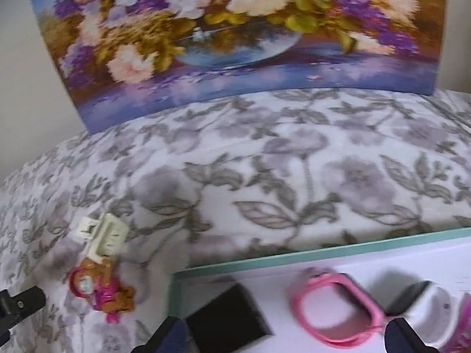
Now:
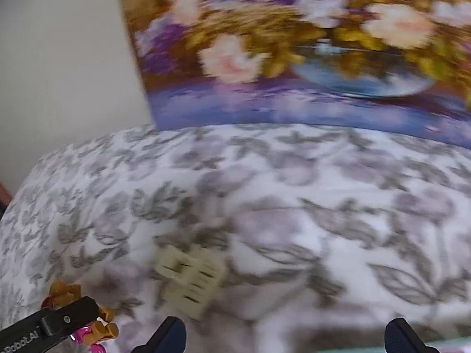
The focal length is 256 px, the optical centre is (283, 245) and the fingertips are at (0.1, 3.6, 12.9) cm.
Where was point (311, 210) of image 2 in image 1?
[187, 169]
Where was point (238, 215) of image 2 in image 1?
[137, 186]
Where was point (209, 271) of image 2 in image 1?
[115, 231]
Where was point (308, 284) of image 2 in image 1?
[183, 226]
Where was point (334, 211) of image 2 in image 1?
[206, 165]
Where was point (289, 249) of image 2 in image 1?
[172, 203]
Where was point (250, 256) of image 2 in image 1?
[145, 215]
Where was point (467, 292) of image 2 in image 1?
[335, 213]
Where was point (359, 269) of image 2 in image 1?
[224, 207]
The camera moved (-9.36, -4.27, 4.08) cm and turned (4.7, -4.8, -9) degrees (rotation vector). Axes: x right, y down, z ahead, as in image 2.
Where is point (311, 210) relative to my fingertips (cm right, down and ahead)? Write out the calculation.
In image 1: (187, 169)
Lens distortion: too large to triangulate
Depth ~ 22.2 cm
Right of the camera = (x - centre x) * depth / focal length = (311 - 283) * 22.2 / 256 = 2.4 cm
Down from the camera = (y - centre y) * depth / focal length = (210 - 245) * 22.2 / 256 = -3.0 cm
From the fingertips = (right, down, depth) - fingertips = (2.4, -3.0, 22.2) - (0.1, 3.6, 12.9) = (2.3, -6.6, 9.3) cm
Would closing now pinch that exact spot? no
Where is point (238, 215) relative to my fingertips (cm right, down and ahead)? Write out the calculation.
In image 1: (137, 186)
Lens distortion: too large to triangulate
Depth ~ 22.7 cm
Right of the camera = (x - centre x) * depth / focal length = (238 - 283) * 22.7 / 256 = -4.0 cm
Down from the camera = (y - centre y) * depth / focal length = (215 - 245) * 22.7 / 256 = -2.7 cm
From the fingertips = (right, down, depth) - fingertips = (-4.0, -2.7, 22.7) - (0.1, 3.6, 12.9) = (-4.1, -6.3, 9.8) cm
Would closing now pinch that exact spot? no
